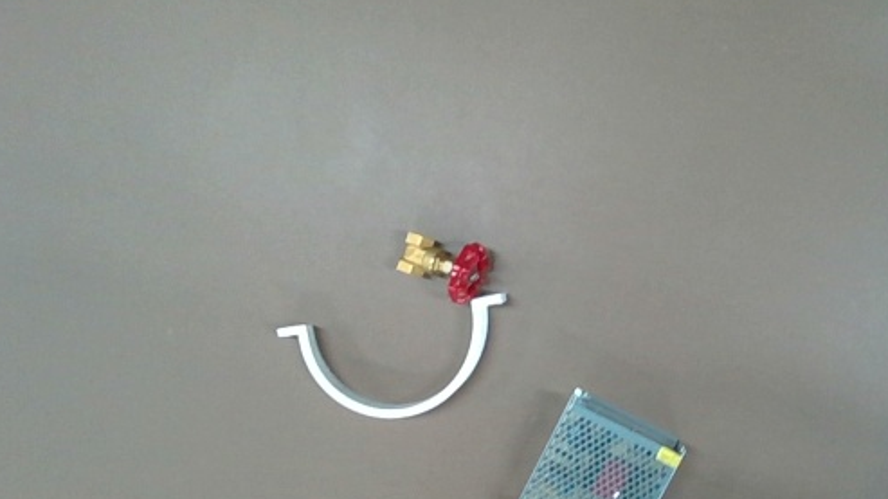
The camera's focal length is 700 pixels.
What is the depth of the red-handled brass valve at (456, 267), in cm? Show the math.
Real size ~ 7.3 cm
Endpoints: (405, 246), (485, 280)
Size in the image = sqrt((485 - 405)**2 + (280 - 246)**2) = 87 px
Distance from the camera = focal length * real size / size in the image = 700 * 7.3 / 87 = 58.7 cm
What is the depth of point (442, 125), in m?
0.593
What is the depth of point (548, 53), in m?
0.578
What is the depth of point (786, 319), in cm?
57.5
